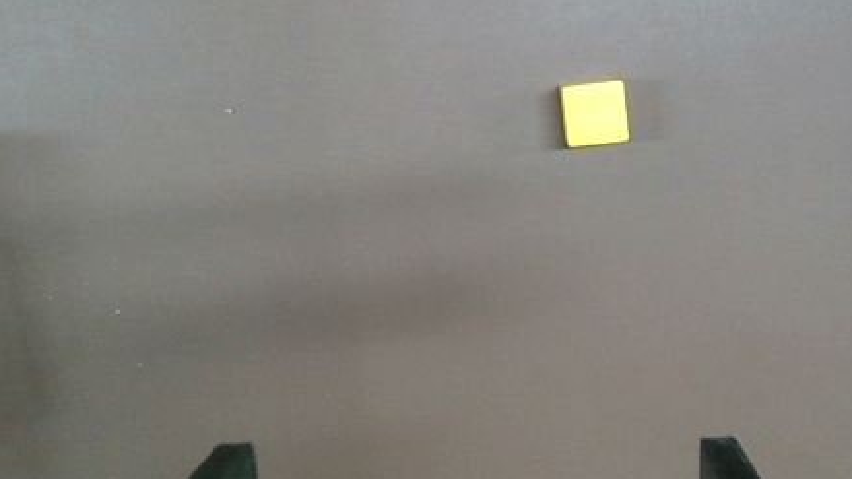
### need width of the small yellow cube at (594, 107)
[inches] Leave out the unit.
2.0

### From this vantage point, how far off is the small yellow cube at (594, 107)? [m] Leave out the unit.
0.632

